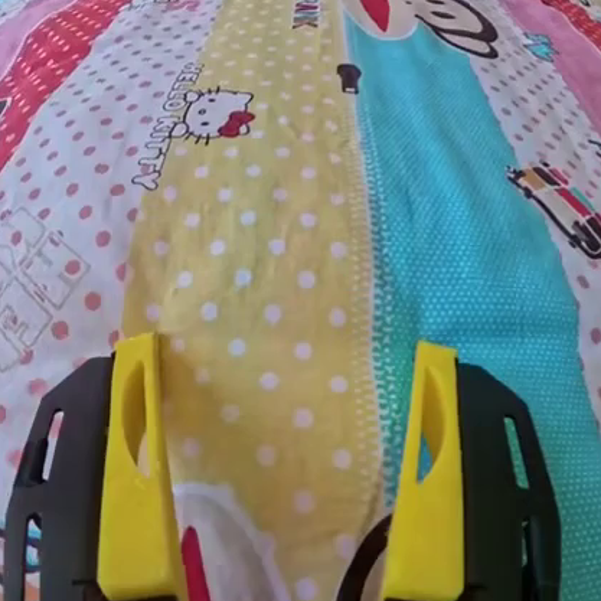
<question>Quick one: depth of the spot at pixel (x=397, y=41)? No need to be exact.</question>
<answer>About 0.32 m from the camera.</answer>
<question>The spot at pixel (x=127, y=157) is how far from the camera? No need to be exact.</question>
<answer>The depth is 0.22 m.</answer>
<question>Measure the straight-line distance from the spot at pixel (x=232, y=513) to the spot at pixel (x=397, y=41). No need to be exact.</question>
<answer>About 0.38 m.</answer>
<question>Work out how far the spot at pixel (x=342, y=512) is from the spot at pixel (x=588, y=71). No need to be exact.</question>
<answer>Best guess: 0.51 m.</answer>
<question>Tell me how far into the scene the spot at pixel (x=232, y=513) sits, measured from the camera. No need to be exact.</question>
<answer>Its depth is about 0.13 m.</answer>
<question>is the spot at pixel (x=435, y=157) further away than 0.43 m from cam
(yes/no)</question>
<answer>no</answer>
